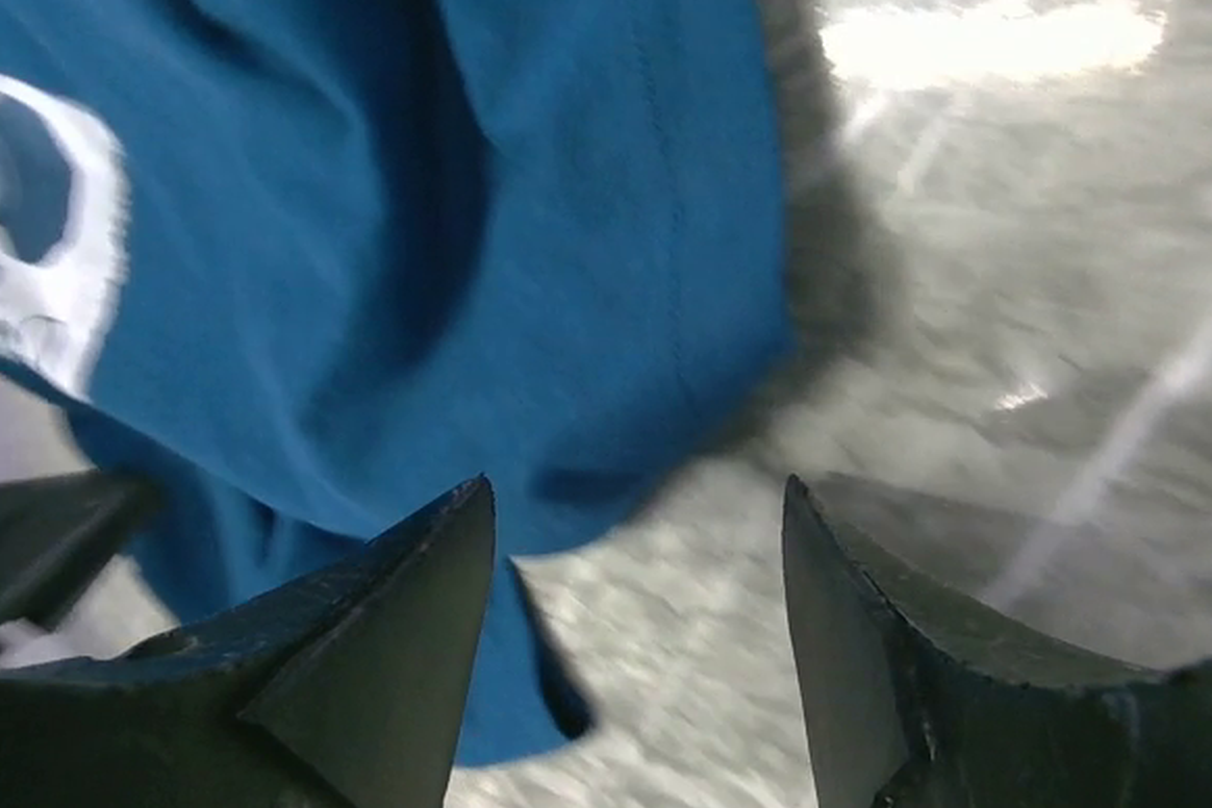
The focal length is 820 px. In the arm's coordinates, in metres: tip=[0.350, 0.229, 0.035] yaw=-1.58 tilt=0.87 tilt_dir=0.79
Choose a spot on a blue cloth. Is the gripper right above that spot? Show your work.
Blue cloth: pixel (419, 217)
Spot straight below the gripper: (709, 466)
Offset right in the image ≈ -0.054 m
Offset up in the image ≈ 0.048 m
Image right, in the arm's axes = (cos(yaw), sin(yaw)) = (cos(-1.58), sin(-1.58)) = (-0.009, -1.000)
Image up, in the arm's axes = (-sin(yaw), cos(yaw)) = (1.000, -0.009)
Move = offset right × image right + offset up × image up = -0.054 × (-0.009, -1.000) + 0.048 × (1.000, -0.009) = (0.048, 0.054) m
Target = tip + move = (0.350, 0.229) + (0.048, 0.054) = (0.398, 0.283) m
Distance to move = √(0.048² + 0.054²) = 0.072 m
Lined up (within 0.02 m)? 0.072 ≥ 0.02, so no
